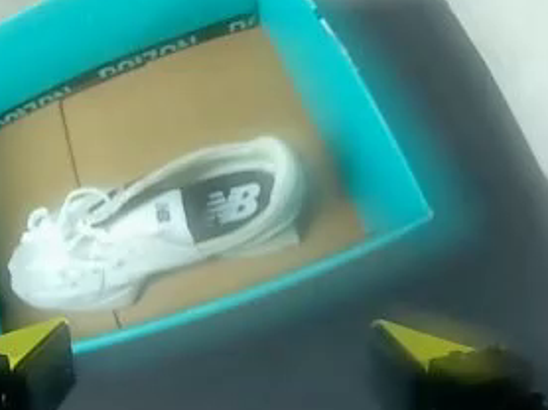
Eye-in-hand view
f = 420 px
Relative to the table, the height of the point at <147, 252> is 88 mm.
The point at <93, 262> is 83 mm above the table.
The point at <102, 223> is 87 mm above the table.
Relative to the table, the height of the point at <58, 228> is 88 mm.
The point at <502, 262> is 0 mm above the table.
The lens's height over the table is 395 mm.
